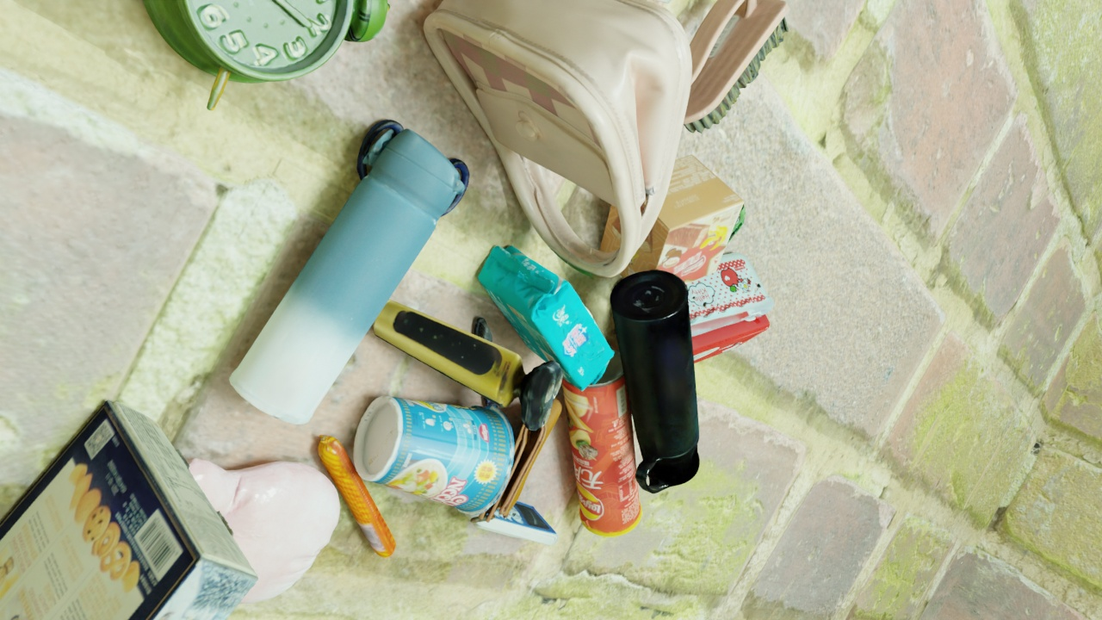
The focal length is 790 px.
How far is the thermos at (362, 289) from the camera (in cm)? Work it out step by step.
Edges: (429, 142), (262, 412)
Real size across the line of sight ≈ 22.7 cm
Size in the image = sqrt((429 - 262)^2 + (412 - 142)^2) = 317 px
Depth = focal length * real size / size in the image = 790 * 22.7 / 317 = 56.6 cm
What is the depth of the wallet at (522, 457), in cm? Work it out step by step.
Edges: (554, 399), (495, 516)
Real size across the line of sight ≈ 12.4 cm
Size in the image = sqrt((554 - 495)^2 + (516 - 399)^2) = 131 px
Depth = focal length * real size / size in the image = 790 * 12.4 / 131 = 74.8 cm
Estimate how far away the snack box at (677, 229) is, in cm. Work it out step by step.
Edges: (621, 274), (734, 192)
Real size across the line of sight ≈ 13.2 cm
Size in the image = sqrt((734 - 621)^2 + (274 - 192)^2) = 140 px
Depth = focal length * real size / size in the image = 790 * 13.2 / 140 = 74.5 cm
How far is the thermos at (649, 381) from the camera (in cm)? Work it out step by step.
Edges: (645, 271), (676, 486)
Real size across the line of sight ≈ 20.7 cm
Size in the image = sqrt((676 - 645)^2 + (486 - 271)^2) = 217 px
Depth = focal length * real size / size in the image = 790 * 20.7 / 217 = 75.4 cm
